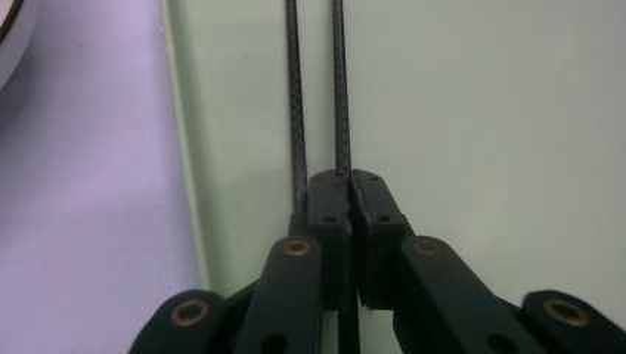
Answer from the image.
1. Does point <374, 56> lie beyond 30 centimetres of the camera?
No.
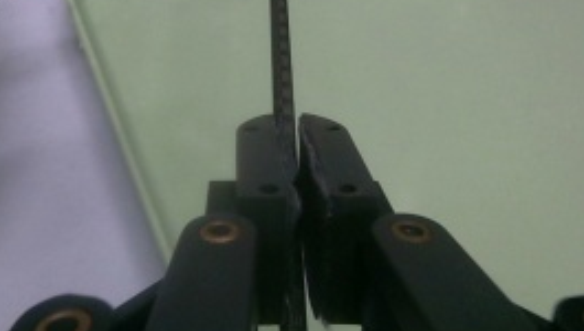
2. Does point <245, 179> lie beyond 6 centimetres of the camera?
Yes.
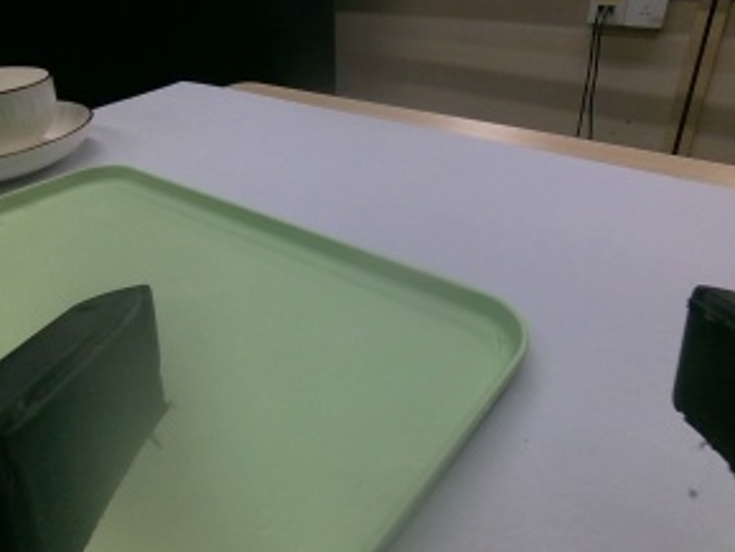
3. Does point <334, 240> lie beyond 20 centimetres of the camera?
Yes.
